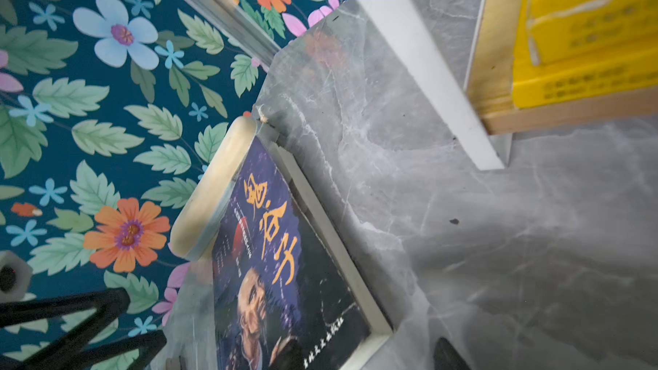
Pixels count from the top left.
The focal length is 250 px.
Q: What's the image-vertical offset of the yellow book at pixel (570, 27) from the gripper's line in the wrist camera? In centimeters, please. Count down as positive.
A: -9.8
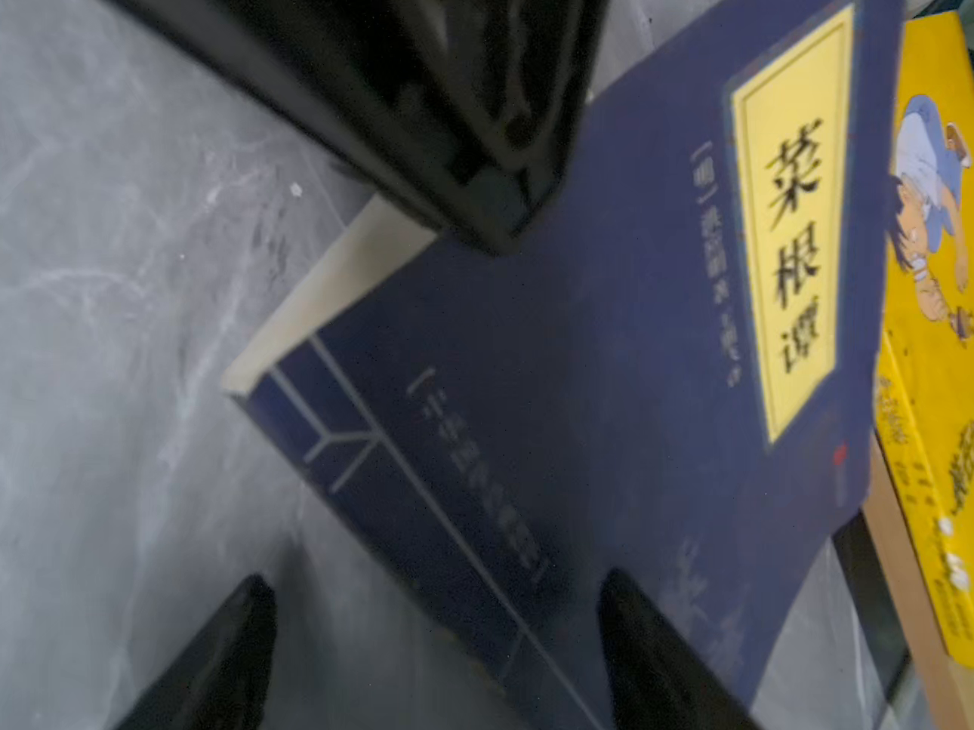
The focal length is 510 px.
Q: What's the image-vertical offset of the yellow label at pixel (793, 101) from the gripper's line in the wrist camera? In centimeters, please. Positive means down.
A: -7.5
